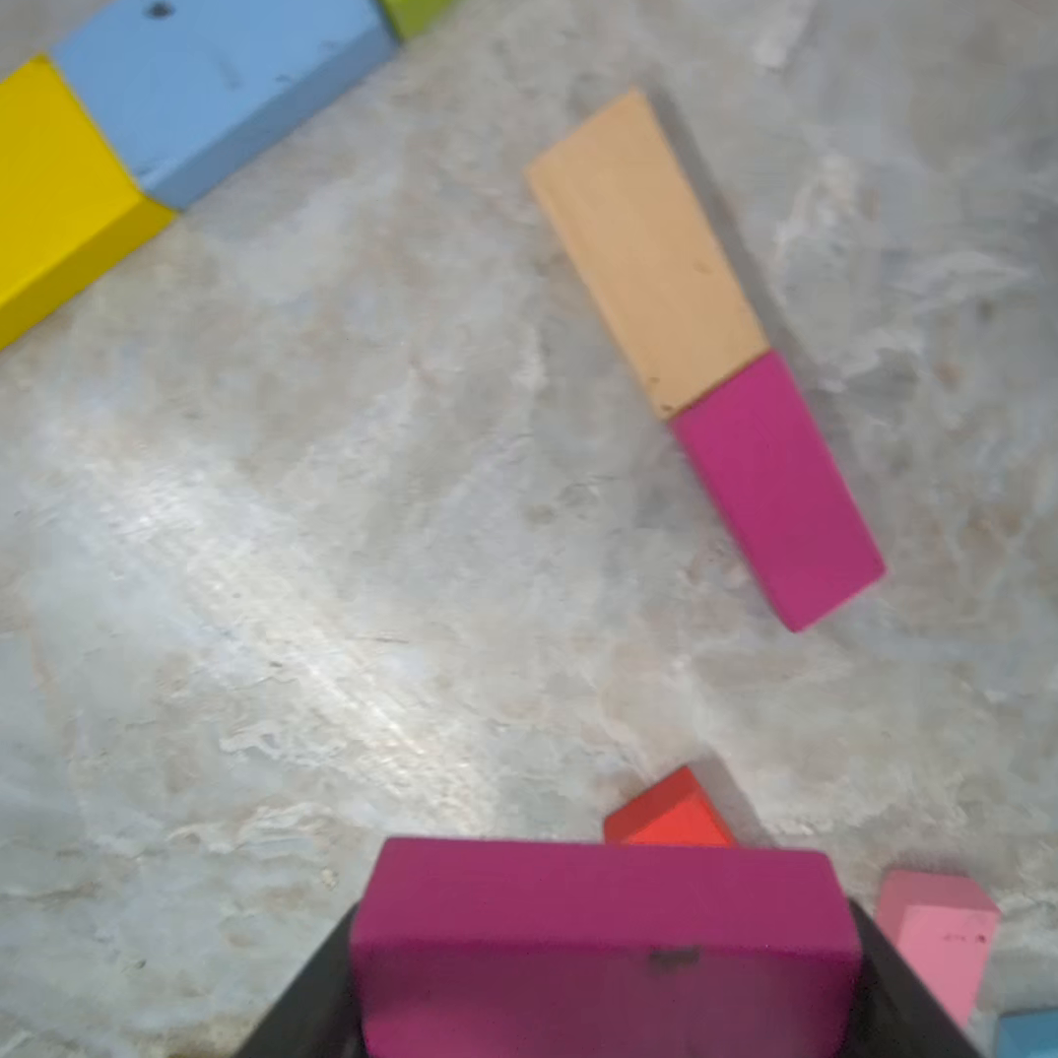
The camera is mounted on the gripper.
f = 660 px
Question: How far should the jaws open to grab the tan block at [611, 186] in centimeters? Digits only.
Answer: 3.1

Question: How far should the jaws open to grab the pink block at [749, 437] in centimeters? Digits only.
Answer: 3.0

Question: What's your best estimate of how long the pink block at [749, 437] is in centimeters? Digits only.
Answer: 6.0

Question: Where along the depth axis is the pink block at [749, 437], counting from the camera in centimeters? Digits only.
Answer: 16.1

